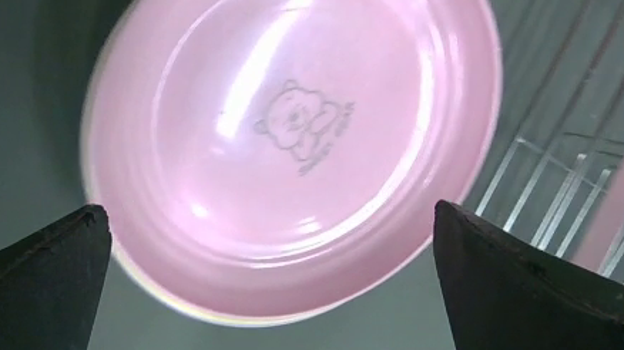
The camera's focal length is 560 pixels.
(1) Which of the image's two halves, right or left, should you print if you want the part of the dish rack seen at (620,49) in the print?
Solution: right
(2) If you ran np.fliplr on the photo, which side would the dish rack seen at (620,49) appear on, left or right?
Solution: left
